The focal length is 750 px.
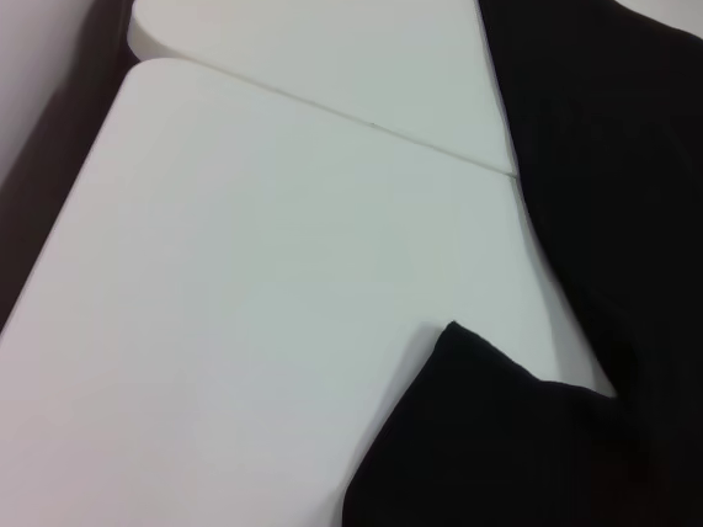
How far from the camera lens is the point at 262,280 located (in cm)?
29.1

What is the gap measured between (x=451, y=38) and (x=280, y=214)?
22.7 centimetres

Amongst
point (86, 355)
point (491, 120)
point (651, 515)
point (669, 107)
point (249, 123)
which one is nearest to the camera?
point (86, 355)

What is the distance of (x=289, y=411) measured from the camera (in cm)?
25.6

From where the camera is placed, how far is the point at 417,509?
25.0 cm

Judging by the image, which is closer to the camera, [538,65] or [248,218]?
[248,218]

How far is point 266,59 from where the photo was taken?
0.390m

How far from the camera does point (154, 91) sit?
1.115ft

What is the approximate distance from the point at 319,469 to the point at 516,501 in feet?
0.243

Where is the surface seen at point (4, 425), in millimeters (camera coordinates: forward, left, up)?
(216, 100, -47)

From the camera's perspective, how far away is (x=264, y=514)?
0.749 ft

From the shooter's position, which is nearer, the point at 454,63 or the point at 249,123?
the point at 249,123

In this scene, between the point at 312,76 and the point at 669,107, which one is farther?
the point at 669,107

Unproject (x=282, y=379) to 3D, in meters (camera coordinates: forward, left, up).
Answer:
(0.264, 0.024, -0.041)

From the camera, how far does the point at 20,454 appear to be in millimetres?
213

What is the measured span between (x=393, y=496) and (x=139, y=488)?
82 mm

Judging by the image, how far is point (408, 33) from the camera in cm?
46.6

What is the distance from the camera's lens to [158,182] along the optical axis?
0.304 metres

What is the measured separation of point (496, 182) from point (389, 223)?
0.085m

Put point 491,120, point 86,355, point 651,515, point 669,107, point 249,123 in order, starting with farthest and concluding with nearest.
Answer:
point 669,107, point 491,120, point 249,123, point 651,515, point 86,355

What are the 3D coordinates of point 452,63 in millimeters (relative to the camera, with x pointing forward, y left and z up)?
(462, -62, 123)

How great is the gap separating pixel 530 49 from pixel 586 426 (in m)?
0.294

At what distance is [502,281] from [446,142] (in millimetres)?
94
